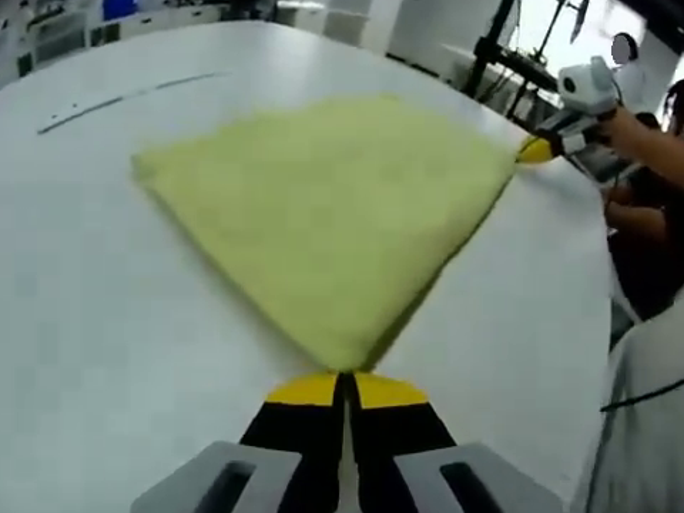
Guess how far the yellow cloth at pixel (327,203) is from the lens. Roughly 19.3 cm.
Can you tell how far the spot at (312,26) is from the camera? 234.7 cm, roughly.
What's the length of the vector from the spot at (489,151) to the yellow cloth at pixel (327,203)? About 27.0 cm, straight-line.
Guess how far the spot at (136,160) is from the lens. Maybe 19.2 cm.
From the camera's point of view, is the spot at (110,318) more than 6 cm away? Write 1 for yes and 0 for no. 1
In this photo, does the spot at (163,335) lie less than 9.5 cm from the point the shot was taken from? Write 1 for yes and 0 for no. 0
